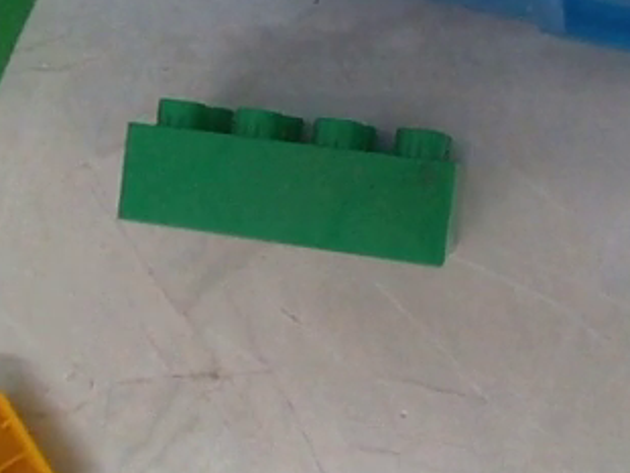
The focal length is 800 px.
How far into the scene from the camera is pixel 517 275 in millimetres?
170

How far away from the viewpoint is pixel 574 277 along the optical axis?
0.167 meters

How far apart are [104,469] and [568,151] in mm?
132

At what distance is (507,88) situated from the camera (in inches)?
6.57

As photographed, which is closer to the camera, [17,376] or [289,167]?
[289,167]

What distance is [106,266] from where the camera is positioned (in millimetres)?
193

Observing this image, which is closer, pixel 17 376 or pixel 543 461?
pixel 543 461

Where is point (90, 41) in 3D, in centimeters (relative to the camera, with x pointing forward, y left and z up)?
(18.9, 5.2, 4.6)

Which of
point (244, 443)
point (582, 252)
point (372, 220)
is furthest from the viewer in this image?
point (244, 443)

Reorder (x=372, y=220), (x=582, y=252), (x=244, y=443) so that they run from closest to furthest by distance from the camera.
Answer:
(x=372, y=220) → (x=582, y=252) → (x=244, y=443)

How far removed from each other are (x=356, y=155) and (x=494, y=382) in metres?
0.063

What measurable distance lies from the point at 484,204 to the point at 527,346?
0.032 m

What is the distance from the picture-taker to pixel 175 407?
0.628 feet

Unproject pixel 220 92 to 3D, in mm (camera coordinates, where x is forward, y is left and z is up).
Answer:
(182, 21, 33)

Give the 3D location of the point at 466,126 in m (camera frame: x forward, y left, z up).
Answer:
(0.170, -0.033, 0.024)

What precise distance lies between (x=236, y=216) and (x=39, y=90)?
2.85 inches

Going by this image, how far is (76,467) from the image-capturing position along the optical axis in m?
0.199

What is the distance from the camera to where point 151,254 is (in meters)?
0.190

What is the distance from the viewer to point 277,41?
0.584 feet

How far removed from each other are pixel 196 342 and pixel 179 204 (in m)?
0.047

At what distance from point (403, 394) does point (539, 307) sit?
3.6 centimetres

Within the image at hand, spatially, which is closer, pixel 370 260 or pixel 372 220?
pixel 372 220

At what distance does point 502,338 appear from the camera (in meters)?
0.172
